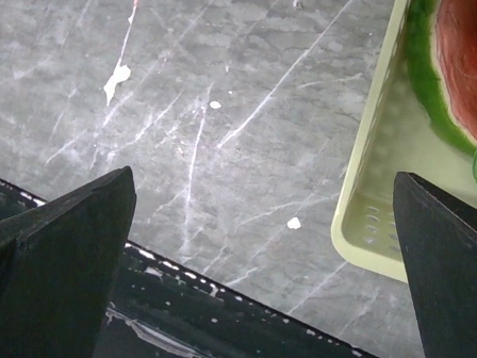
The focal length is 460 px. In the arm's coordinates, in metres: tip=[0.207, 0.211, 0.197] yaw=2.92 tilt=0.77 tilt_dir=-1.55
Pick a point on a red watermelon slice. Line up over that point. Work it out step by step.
Red watermelon slice: pixel (450, 32)
Where the gripper would land: (337, 115)
Error right in the picture ≈ 0.071 m
Error up in the picture ≈ 0.055 m
Picture right, in the arm's axes = (cos(yaw), sin(yaw)) = (cos(2.92), sin(2.92)) = (-0.976, 0.220)
Picture up, in the arm's axes = (-sin(yaw), cos(yaw)) = (-0.220, -0.976)
Move = error right * picture right + error up * picture up = 0.071 * (-0.976, 0.220) + 0.055 * (-0.220, -0.976) = (-0.081, -0.038) m
Target = tip + move = (0.207, 0.211) + (-0.081, -0.038) = (0.126, 0.173) m
Length of the move = sqrt((-0.081)^2 + (-0.038)^2) = 0.089 m
Lined up before the move (within 0.02 m)? 0.089 >= 0.02, so no
